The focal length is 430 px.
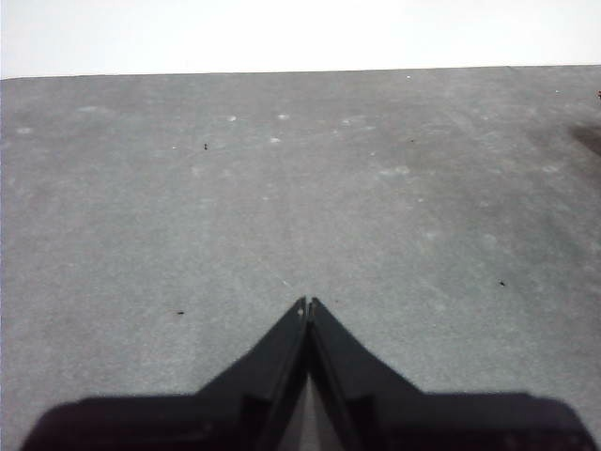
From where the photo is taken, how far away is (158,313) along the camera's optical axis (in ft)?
0.882

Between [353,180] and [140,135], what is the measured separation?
0.820 feet

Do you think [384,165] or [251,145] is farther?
[251,145]

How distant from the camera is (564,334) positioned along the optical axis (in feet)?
0.858

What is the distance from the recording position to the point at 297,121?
52.5cm

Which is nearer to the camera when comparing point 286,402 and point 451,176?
point 286,402

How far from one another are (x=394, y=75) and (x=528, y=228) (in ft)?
1.349

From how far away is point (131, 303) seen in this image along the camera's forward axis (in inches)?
10.83

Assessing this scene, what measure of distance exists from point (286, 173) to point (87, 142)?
0.226 meters

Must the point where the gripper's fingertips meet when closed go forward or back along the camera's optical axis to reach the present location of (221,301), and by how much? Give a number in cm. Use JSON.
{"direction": "forward", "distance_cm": 14.5}

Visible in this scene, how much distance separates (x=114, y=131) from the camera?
1.605 ft

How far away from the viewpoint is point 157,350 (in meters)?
0.246

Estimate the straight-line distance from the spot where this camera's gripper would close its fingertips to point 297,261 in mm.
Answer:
179

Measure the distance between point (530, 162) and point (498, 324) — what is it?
24.9 cm

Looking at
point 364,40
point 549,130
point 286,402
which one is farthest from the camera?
point 364,40

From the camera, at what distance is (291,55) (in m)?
0.674

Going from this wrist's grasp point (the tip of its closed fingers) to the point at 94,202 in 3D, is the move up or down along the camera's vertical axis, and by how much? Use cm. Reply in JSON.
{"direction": "up", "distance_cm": 4.7}

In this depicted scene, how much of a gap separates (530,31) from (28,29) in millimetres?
767

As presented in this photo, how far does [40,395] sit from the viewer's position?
222 millimetres

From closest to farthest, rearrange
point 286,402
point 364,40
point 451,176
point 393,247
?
1. point 286,402
2. point 393,247
3. point 451,176
4. point 364,40

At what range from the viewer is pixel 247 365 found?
0.090 meters

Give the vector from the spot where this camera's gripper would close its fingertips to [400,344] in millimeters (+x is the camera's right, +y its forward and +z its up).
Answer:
(55, 120, -43)

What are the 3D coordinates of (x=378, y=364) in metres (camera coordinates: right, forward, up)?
(0.015, 0.090, -0.029)

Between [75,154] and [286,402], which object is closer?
[286,402]

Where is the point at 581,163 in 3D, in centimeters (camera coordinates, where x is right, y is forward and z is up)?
(28.6, 44.8, 6.6)

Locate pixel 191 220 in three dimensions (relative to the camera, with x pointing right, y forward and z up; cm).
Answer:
(-9.6, 35.1, 0.5)

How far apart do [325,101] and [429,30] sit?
0.792ft
